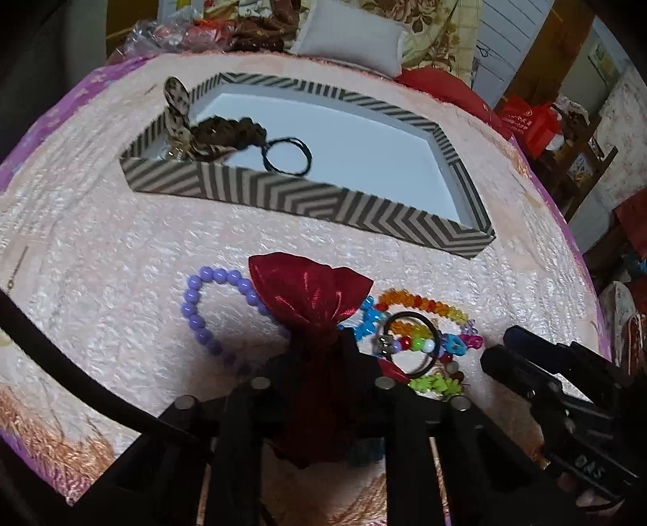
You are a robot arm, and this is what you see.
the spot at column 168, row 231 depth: 0.153m
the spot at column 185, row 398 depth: 0.066m
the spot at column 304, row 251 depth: 0.171m
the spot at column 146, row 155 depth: 0.165m
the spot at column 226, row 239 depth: 0.161m
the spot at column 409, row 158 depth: 0.273m
